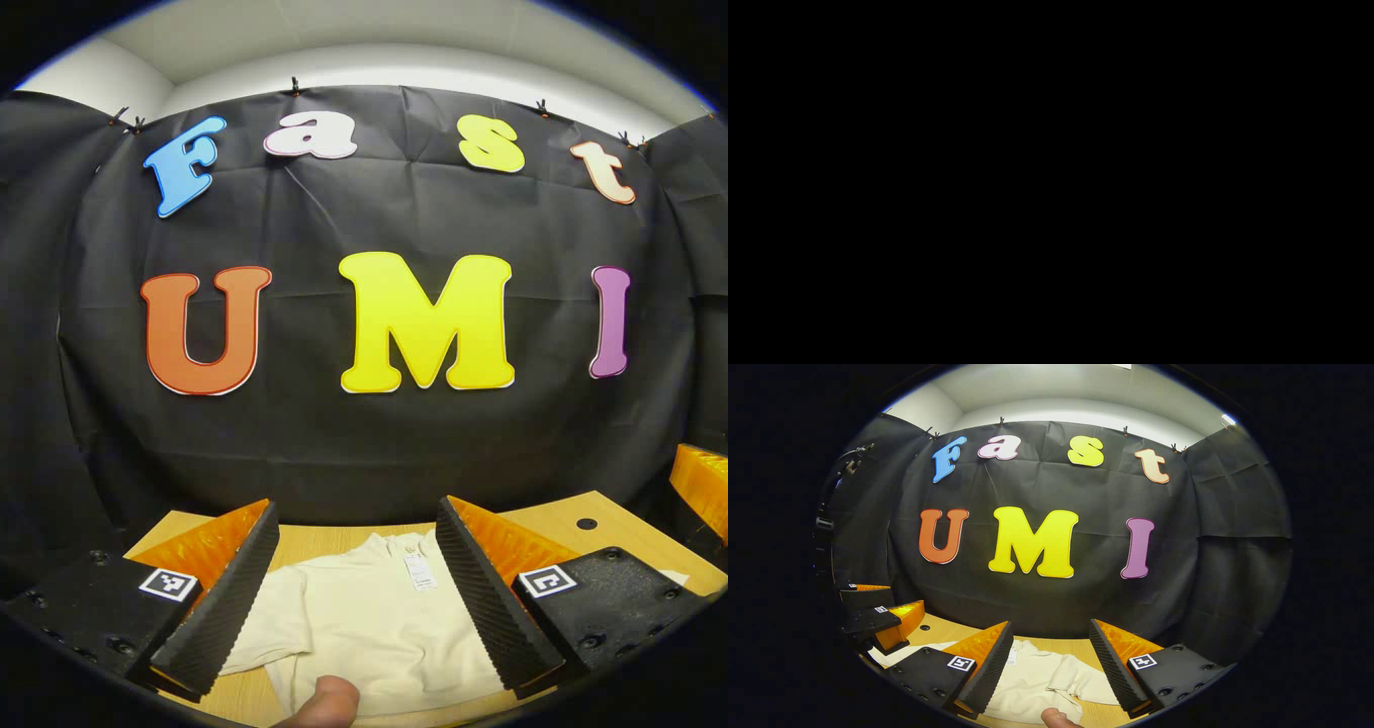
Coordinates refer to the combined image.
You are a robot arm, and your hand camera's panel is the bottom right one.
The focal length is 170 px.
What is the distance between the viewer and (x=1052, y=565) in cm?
66.5

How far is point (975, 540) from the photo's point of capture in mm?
659

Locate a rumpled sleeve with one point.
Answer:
(1076, 681)

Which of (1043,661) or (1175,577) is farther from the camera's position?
(1175,577)

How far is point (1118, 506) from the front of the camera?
67.4 cm

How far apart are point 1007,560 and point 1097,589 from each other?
1.366 feet

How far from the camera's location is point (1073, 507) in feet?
2.205

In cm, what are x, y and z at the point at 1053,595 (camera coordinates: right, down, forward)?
(0.8, 21.5, 67.4)

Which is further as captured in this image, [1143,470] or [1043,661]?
[1143,470]

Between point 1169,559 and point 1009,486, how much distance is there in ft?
2.874

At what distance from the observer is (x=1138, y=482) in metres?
0.676

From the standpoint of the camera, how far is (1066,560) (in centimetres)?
66.5

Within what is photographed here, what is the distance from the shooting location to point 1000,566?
66.3 centimetres

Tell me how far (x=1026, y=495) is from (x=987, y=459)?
0.337m

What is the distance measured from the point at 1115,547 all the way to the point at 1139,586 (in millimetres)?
255

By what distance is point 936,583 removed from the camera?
654 mm

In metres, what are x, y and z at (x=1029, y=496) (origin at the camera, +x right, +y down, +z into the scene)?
(-0.096, -0.265, 0.667)
